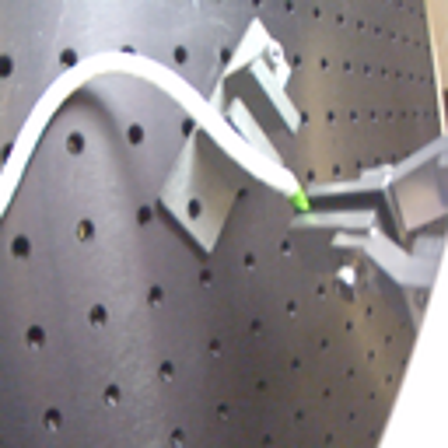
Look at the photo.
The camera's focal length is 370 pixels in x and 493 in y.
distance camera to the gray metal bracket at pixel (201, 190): 0.152 m
